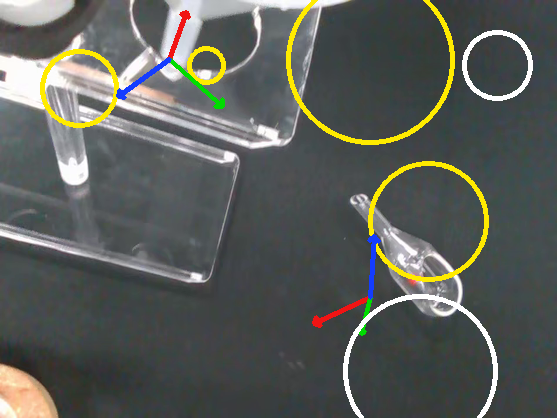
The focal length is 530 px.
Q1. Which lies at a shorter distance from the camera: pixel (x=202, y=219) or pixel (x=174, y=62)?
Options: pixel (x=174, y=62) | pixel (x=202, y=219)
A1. pixel (x=174, y=62)

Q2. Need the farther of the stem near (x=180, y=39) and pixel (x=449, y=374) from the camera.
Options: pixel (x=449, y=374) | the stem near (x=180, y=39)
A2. pixel (x=449, y=374)

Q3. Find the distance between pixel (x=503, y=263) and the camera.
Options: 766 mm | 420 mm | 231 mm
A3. 420 mm

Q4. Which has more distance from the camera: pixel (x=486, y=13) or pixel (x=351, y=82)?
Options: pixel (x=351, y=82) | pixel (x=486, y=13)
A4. pixel (x=486, y=13)

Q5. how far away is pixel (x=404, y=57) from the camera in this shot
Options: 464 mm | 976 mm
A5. 464 mm

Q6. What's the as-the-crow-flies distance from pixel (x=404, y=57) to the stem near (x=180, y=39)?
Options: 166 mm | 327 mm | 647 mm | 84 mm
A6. 327 mm

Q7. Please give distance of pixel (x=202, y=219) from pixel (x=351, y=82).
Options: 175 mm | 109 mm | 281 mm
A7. 175 mm

